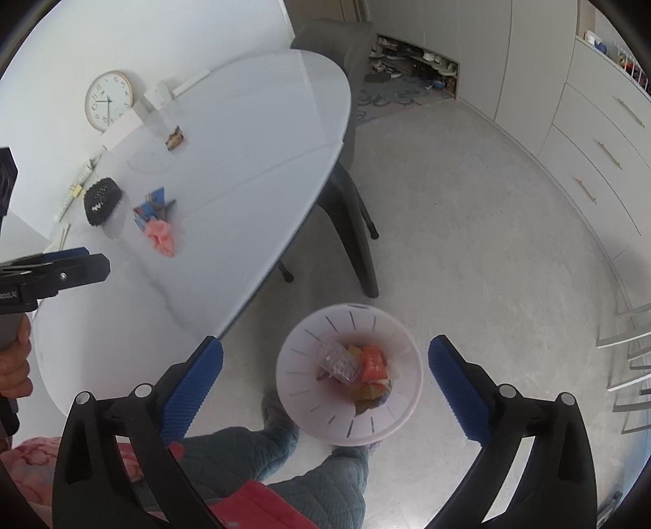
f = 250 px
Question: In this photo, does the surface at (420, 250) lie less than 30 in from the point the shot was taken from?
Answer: no

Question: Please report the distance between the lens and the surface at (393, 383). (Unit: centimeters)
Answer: around 51.4 cm

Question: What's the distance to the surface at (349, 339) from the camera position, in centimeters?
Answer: around 58.5 cm

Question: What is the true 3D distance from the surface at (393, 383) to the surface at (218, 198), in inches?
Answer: around 19.9 in

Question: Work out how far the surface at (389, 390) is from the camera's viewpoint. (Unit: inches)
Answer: around 19.8 in

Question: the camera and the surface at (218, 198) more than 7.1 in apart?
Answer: yes

